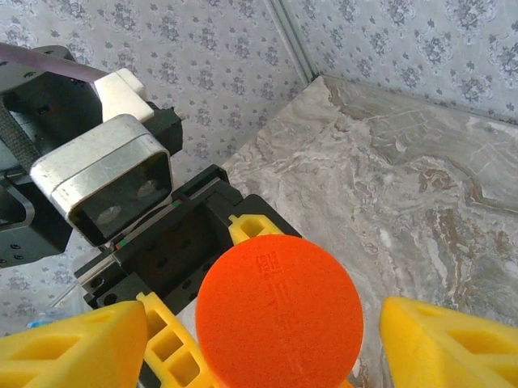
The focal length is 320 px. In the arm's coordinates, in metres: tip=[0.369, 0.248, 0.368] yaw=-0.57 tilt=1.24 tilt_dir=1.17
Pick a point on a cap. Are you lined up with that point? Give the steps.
Cap: pixel (279, 310)
Where the gripper would land if it went straight down: (263, 313)
Gap right in the picture: about 0.006 m
Gap up in the picture: about -0.001 m
Picture right, in the arm's axes = (cos(yaw), sin(yaw)) = (cos(-0.57), sin(-0.57)) = (0.842, -0.540)
Picture up, in the arm's axes = (-sin(yaw), cos(yaw)) = (0.540, 0.842)
Move = gap right * picture right + gap up * picture up = 0.006 * (0.842, -0.540) + (-0.001) * (0.540, 0.842) = (0.005, -0.004) m
New position = tip + move = (0.369, 0.248) + (0.005, -0.004) = (0.374, 0.244) m
Length of the move = sqrt(0.005^2 + (-0.004)^2) = 0.006 m
Lined up (within 0.02 m)? 0.006 < 0.02, so yes
